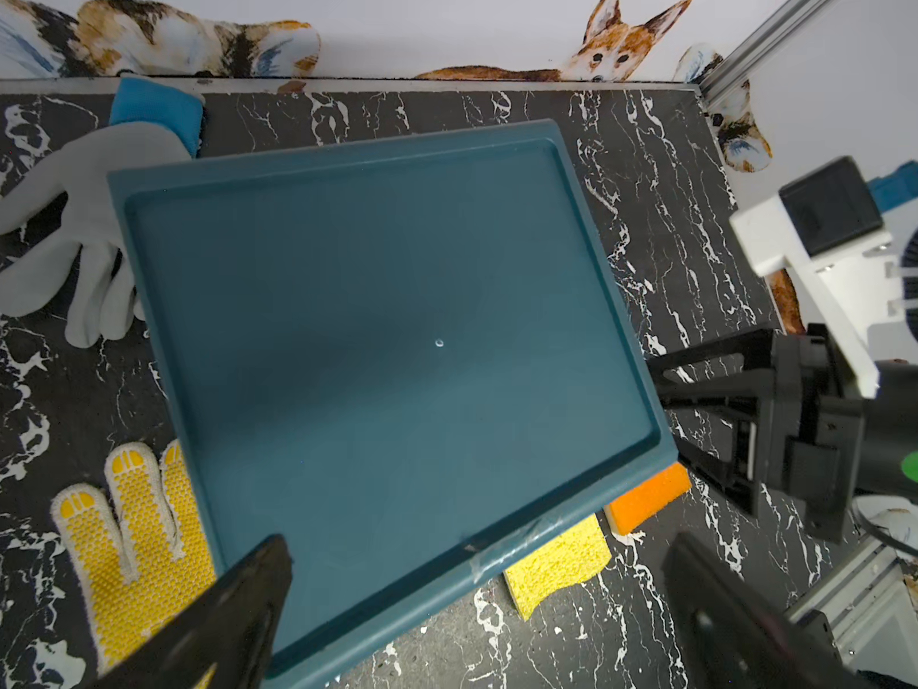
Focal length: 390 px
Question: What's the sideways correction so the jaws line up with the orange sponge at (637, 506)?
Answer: It's 17.2 cm right.

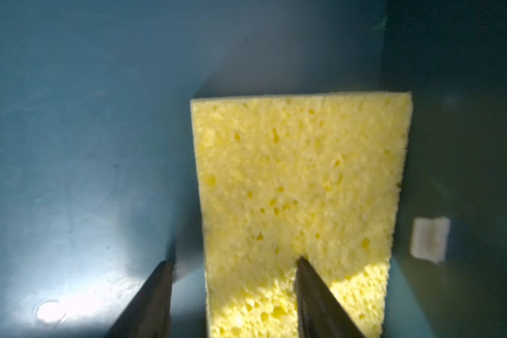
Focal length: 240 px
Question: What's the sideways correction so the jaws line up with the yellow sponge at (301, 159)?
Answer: It's 2.1 cm right.

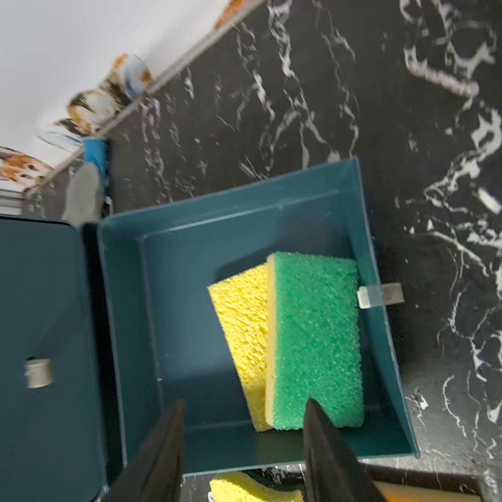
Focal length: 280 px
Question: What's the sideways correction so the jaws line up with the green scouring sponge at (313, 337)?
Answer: It's 5.0 cm right.

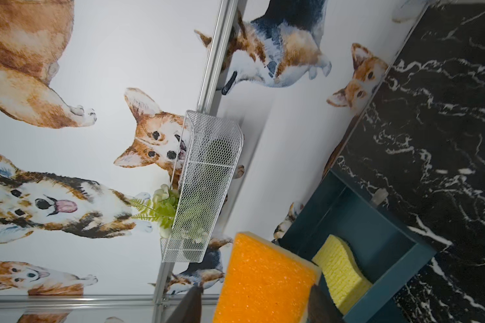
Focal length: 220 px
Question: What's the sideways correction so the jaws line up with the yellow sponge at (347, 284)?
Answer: It's 14.6 cm right.

